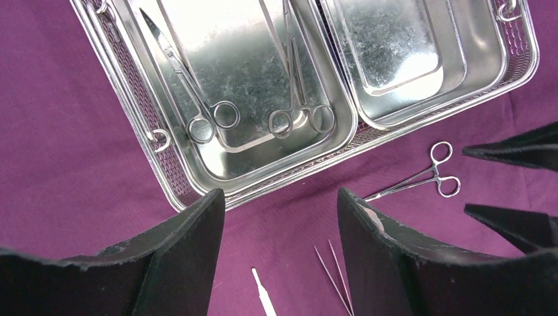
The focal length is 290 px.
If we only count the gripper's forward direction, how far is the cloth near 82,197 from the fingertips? 6.8 cm
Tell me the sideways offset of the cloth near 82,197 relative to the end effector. Left by 19.7 cm
